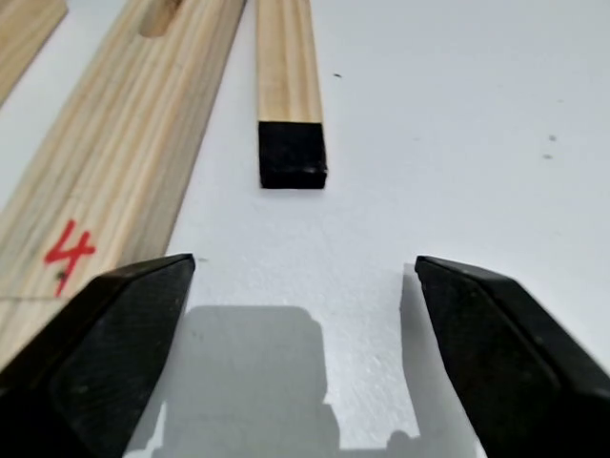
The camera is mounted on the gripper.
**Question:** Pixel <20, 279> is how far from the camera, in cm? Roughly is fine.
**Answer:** ~9 cm

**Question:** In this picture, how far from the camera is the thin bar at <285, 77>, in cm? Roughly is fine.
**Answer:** ~13 cm

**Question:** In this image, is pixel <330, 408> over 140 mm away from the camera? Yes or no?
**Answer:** No

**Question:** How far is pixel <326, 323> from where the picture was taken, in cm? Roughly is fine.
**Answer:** ~10 cm

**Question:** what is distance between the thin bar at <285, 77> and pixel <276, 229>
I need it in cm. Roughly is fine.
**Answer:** ~7 cm

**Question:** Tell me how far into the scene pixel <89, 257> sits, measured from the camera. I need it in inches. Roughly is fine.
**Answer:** ~3 in

